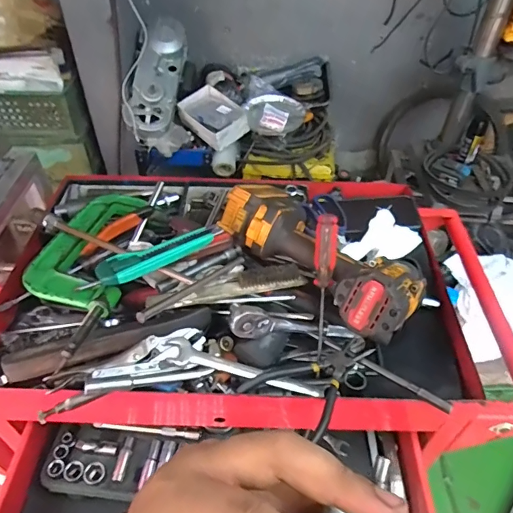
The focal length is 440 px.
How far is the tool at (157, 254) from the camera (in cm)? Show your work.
Edges: (94, 273), (219, 232)
Physical size parallel to the image plane ≈ 15.5 cm
Size in the image = √((219 − 94)² + (273 − 232)²) = 132 px
Distance from the camera = focal length × physical size / size in the image = 440 × 15.5 / 132 = 51.7 cm
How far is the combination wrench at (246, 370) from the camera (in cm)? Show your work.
Edges: (168, 340), (322, 397)
Physical size parallel to the image plane ≈ 19.2 cm
Size in the image = √((322 − 168)² + (397 − 340)²) = 164 px
Distance from the camera = focal length × physical size / size in the image = 440 × 19.2 / 164 = 51.5 cm
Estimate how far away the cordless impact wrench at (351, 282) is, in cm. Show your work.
Edges: (225, 204), (417, 310)
Physical size parallel to the image plane ≈ 27.8 cm
Size in the image = √((417 − 225)² + (310 − 204)²) = 219 px
Distance from the camera = focal length × physical size / size in the image = 440 × 27.8 / 219 = 55.9 cm
